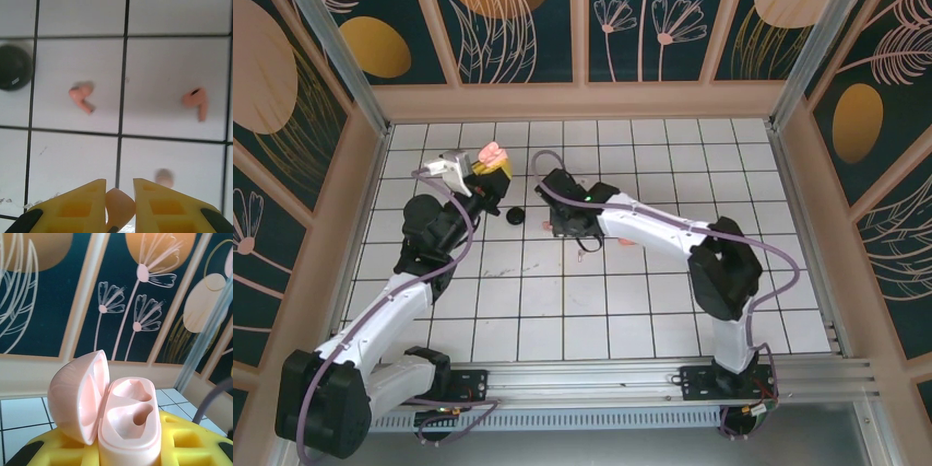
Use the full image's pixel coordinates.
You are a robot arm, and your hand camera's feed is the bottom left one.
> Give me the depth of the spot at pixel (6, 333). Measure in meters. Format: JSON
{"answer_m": 0.464}
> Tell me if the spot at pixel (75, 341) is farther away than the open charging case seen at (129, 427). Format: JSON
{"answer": true}
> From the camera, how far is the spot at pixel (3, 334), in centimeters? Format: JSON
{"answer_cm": 46.1}
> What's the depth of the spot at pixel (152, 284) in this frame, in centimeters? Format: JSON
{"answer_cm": 60.0}
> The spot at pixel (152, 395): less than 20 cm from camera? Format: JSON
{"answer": true}
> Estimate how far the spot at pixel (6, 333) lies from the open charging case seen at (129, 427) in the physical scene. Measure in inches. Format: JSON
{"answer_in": 18.9}
